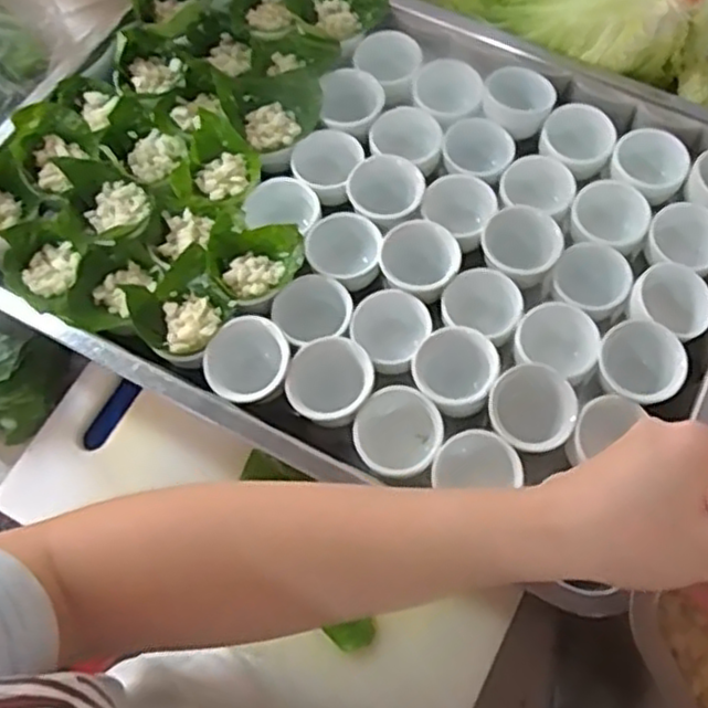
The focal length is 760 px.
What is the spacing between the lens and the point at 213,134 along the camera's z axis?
52.2 cm

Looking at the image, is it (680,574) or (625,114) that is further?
(625,114)

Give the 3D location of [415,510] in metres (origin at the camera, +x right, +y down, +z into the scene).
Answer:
(0.026, 0.062, 0.306)

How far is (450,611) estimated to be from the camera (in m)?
0.44

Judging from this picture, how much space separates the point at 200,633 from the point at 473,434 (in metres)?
0.18

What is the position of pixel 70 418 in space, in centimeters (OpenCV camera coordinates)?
(-17.8, 4.0, 50.1)

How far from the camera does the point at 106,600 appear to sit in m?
0.31

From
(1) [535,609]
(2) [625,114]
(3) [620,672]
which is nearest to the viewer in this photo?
(3) [620,672]

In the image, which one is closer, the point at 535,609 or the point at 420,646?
the point at 420,646

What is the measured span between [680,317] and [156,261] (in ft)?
1.11

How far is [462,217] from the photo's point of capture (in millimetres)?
520

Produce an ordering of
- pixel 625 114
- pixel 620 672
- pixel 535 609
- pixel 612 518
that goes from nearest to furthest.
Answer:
pixel 612 518, pixel 620 672, pixel 535 609, pixel 625 114

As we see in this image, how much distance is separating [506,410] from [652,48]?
28.8cm

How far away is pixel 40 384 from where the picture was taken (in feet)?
1.59

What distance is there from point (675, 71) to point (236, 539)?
0.47 meters

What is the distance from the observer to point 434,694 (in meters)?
0.42

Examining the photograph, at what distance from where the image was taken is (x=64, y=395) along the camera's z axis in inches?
19.80

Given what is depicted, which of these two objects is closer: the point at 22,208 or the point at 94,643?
the point at 94,643

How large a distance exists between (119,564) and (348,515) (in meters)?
0.09

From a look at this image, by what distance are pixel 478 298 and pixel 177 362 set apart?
0.19m

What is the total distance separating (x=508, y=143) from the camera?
1.664 ft

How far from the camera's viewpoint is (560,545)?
298 mm

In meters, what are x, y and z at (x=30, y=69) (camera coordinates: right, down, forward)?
(-0.241, -0.215, 0.578)
